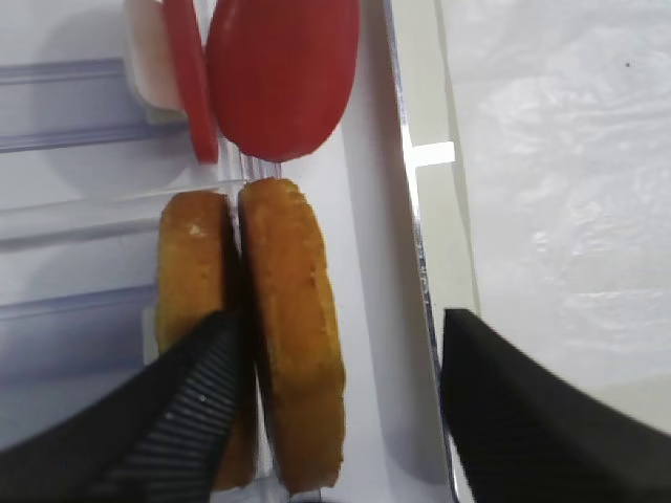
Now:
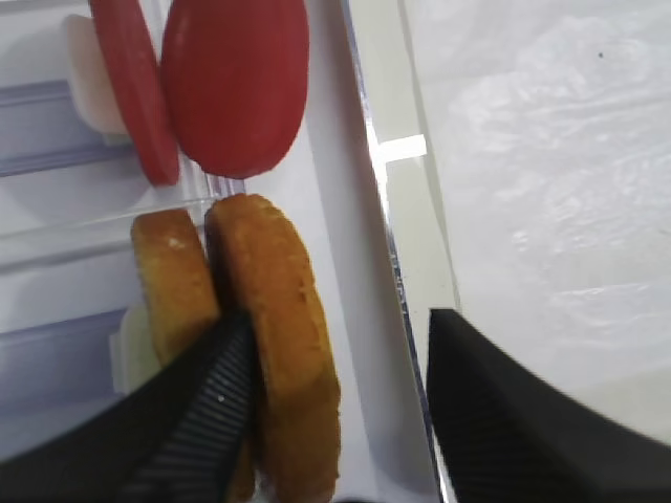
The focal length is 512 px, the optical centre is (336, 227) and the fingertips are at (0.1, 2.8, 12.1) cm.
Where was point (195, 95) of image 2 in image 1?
[240, 79]
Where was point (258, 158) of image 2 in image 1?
[298, 142]
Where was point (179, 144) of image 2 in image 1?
[219, 125]
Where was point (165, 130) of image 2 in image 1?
[209, 110]
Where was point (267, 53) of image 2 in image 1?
[318, 40]
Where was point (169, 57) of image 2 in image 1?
[215, 41]
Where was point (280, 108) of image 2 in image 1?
[327, 94]
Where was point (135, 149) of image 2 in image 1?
[187, 125]
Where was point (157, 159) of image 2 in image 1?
[208, 136]
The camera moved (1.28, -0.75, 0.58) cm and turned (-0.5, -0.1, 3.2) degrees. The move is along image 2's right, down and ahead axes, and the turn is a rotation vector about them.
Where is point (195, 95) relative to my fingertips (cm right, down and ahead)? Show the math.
In image 1: (240, 79)
Lens distortion: small
With the camera's turn undone = (240, 79) rotated by (0.5, 0.1, -3.2) degrees = (232, 80)
Parallax in x = 232 - 195 = 37 px
Pixels from centre = 232 - 336 = -104 px
Depth = (focal length * move right - pixels from centre * move ahead) / parallax = (512 * 1.28 - (-104) * 0.58) / 37 = (655.36 - (-60.32)) / 37 = 715.68 / 37 = 19.3 cm
Right of the camera = (x - centre x) * depth / focal length = (195 - 336) * 19.3 / 512 = -5.3 cm
Down from the camera = (y - centre y) * depth / focal length = (95 - 227) * 19.3 / 512 = -5.0 cm
Offset = (right, down, depth) - fingertips = (-5.3, -5.0, 19.3) - (0.1, 2.8, 12.1) = (-5.4, -7.8, 7.2) cm
Would the fingertips close on that exact spot? no
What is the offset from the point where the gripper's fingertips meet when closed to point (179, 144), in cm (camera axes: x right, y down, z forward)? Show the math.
In image 1: (219, 125)
Lens distortion: small
With the camera's turn undone = (219, 125) rotated by (0.5, 0.1, -3.2) degrees = (214, 127)
Parallax in x = 214 - 179 = 35 px
Pixels from centre = 214 - 336 = -122 px
Depth = (focal length * move right - pixels from centre * move ahead) / parallax = (512 * 1.28 - (-122) * 0.58) / 35 = (655.36 - (-70.76)) / 35 = 726.12 / 35 = 20.7 cm
Right of the camera = (x - centre x) * depth / focal length = (179 - 336) * 20.7 / 512 = -6.3 cm
Down from the camera = (y - centre y) * depth / focal length = (144 - 227) * 20.7 / 512 = -3.4 cm
Offset = (right, down, depth) - fingertips = (-6.3, -3.4, 20.7) - (0.1, 2.8, 12.1) = (-6.4, -6.2, 8.6) cm
Would the fingertips close on that exact spot? no
